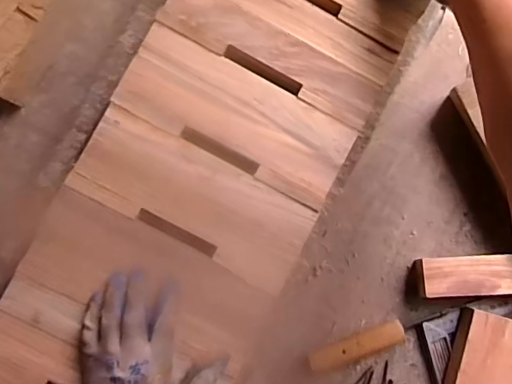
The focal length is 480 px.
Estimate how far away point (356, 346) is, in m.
0.599
